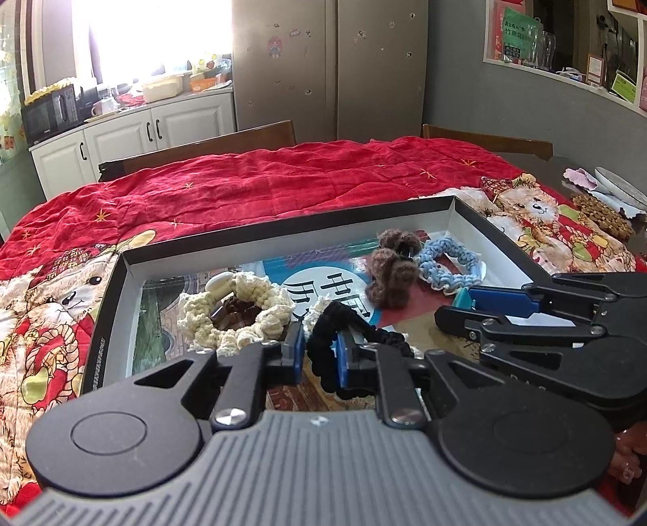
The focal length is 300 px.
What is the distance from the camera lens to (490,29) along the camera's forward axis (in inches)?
32.13

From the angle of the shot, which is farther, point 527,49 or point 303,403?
point 527,49

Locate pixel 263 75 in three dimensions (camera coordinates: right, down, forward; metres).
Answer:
(-0.234, -0.753, 1.075)

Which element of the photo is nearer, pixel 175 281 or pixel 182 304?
pixel 182 304

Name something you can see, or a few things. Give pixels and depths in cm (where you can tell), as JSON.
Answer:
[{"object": "light blue scrunchie", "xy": [449, 263]}, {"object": "brown fuzzy hair clip", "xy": [390, 271], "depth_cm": 19.0}, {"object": "cream scrunchie", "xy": [243, 312], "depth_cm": 18.1}, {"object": "shallow black tray", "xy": [283, 231], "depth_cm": 24.8}, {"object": "black scrunchie", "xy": [328, 324], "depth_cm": 14.1}, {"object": "brown woven mat", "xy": [603, 211]}]

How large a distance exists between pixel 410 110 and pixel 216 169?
1240 mm

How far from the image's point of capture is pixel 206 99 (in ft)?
4.450

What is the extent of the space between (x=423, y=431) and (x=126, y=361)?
0.192 metres

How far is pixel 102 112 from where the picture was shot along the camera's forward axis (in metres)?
1.257

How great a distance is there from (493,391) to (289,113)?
1.329m

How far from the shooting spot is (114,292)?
184 millimetres

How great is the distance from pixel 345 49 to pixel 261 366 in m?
1.371

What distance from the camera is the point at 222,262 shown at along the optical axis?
240 mm

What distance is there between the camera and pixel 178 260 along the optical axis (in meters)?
0.228

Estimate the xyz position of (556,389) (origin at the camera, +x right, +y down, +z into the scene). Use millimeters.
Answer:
(88, 49, 78)

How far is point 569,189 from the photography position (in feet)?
1.511

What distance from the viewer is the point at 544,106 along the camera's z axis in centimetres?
73.7
